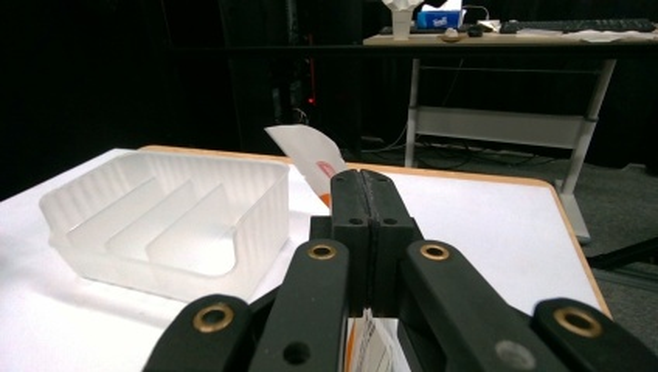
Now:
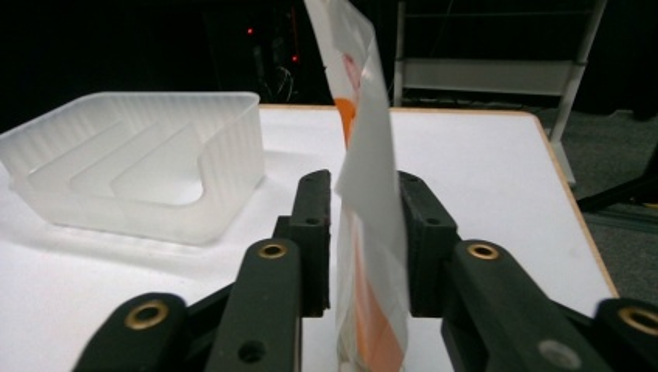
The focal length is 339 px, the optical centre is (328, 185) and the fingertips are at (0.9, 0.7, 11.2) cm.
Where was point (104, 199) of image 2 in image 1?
[139, 262]
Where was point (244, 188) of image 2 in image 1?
[270, 254]
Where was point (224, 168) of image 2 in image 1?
[255, 241]
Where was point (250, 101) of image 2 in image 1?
[282, 170]
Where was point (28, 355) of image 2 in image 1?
out of view
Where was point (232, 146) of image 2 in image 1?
[263, 219]
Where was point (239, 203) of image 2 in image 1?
[265, 268]
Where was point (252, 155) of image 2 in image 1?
[279, 222]
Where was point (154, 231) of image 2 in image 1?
[183, 295]
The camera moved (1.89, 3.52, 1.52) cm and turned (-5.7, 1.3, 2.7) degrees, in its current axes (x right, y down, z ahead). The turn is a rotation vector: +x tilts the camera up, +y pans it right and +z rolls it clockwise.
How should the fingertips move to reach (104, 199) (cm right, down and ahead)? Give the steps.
In image 1: (139, 262)
Lens distortion: small
Without the rotation = (139, 262) rotated by (5.7, -1.3, -2.7) degrees = (136, 237)
Shift in y = 237 - 199 = 38 px
Pixels from centre = 237 - 185 = 52 px
Depth = (focal length * move down - pixels from centre * move ahead) / shift = (339 * 3.52 - 52 * 1.52) / 38 = (1193.28 - 79.04) / 38 = 1114.24 / 38 = 29.3 cm
Right of the camera ~ -19.6 cm
Down from the camera ~ 1.2 cm
Offset = (right, down, depth) - fingertips = (-19.6, 1.2, 29.3) - (0.9, 0.7, 11.2) = (-20.5, 0.5, 18.1) cm
Between the fingers? no
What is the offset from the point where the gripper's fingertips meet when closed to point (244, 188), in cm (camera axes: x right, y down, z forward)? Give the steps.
In image 1: (270, 254)
Lens distortion: small
Without the rotation = (270, 254) rotated by (5.7, -1.3, -2.7) degrees = (266, 222)
Shift in y = 222 - 188 = 34 px
Pixels from centre = 222 - 185 = 37 px
Depth = (focal length * move down - pixels from centre * move ahead) / shift = (339 * 3.52 - 37 * 1.52) / 34 = (1193.28 - 56.24) / 34 = 1137.04 / 34 = 33.4 cm
Right of the camera = (x - centre x) * depth / focal length = (244 - 328) * 33.4 / 339 = -8.3 cm
Down from the camera = (y - centre y) * depth / focal length = (188 - 185) * 33.4 / 339 = 0.3 cm
Offset = (right, down, depth) - fingertips = (-8.3, 0.3, 33.4) - (0.9, 0.7, 11.2) = (-9.2, -0.4, 22.2) cm
Between the fingers? no
